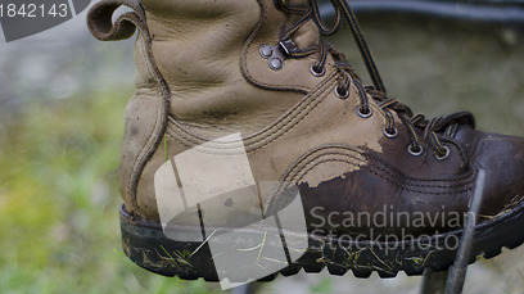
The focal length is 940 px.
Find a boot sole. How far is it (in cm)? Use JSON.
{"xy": [358, 250], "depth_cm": 65.4}
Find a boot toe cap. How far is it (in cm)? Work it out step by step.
Pixel: (509, 171)
Endpoints: (506, 209), (510, 136)
Apparent size = sqrt((510 - 506)**2 + (209 - 136)**2) = 73 px
Real size ~ 5.2 cm
Distance from the camera = focal length * real size / apparent size = 940 * 5.2 / 73 = 67.0 cm
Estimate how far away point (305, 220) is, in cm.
66.0
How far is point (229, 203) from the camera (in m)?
0.659
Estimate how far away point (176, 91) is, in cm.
65.9
